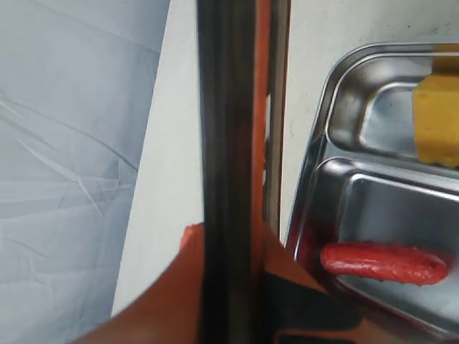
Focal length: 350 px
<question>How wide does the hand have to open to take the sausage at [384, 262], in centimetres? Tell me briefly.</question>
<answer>Around 2.7 centimetres, I'd say.</answer>
